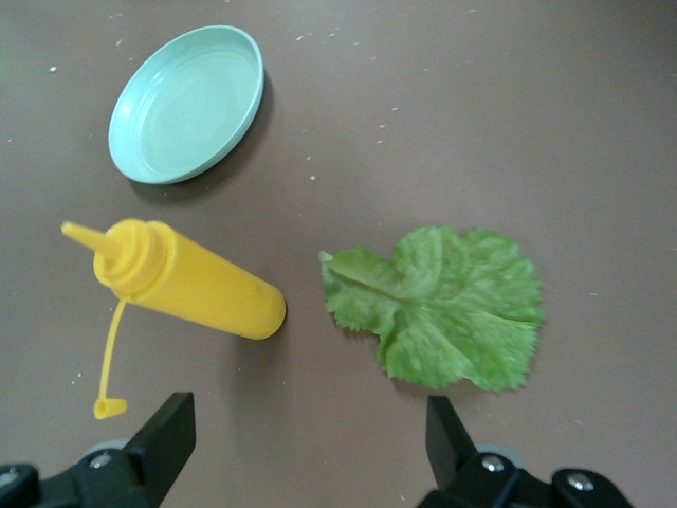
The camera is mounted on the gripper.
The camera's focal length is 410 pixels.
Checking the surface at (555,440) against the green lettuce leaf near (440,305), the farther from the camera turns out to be the green lettuce leaf near (440,305).
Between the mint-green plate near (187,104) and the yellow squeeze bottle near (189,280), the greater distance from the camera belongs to the mint-green plate.
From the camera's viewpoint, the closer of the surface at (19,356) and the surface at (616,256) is the surface at (616,256).
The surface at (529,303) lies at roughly 10.7 inches from the camera.
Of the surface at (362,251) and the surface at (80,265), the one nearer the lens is the surface at (362,251).
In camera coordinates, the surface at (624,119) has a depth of 11.6 inches.
